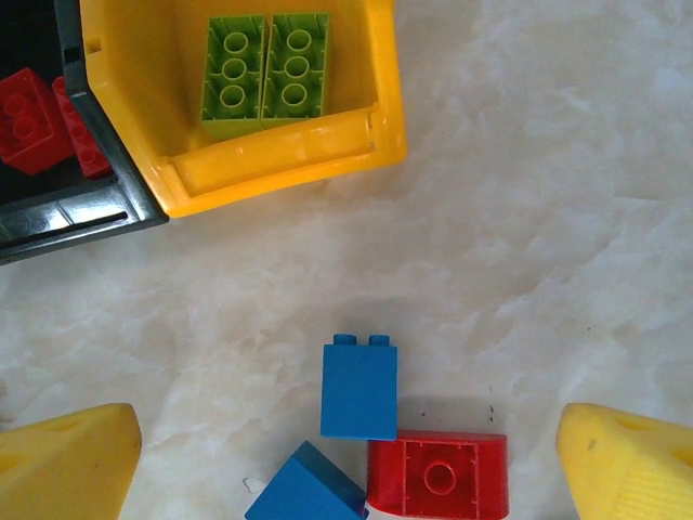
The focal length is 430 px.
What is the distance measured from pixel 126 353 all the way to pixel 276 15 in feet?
0.65

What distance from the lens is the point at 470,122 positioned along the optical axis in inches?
9.15

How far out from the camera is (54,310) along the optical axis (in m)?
0.23

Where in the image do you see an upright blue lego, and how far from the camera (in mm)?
[358,390], 180 mm

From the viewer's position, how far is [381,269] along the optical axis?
22.2 cm

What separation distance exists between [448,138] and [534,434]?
156mm

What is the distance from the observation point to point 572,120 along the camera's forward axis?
8.94 inches

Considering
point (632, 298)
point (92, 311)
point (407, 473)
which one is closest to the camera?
point (407, 473)

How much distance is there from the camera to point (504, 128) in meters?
0.23

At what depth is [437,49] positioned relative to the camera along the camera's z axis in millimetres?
243

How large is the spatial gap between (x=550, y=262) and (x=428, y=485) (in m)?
0.12

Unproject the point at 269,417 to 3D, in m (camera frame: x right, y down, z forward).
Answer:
(-0.039, 0.076, 0.212)

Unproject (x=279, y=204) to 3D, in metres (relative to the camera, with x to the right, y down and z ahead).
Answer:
(-0.037, -0.033, 0.234)

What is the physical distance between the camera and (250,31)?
0.23 metres

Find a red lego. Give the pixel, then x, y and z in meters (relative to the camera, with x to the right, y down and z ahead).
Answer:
[439,477], at (0.040, 0.091, 0.181)

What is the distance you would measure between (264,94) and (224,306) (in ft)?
0.36

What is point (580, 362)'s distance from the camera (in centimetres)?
20.3

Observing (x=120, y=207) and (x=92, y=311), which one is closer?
(x=120, y=207)

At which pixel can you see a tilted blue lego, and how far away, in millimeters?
[309,490], 174 millimeters

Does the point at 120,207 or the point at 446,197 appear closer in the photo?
the point at 120,207
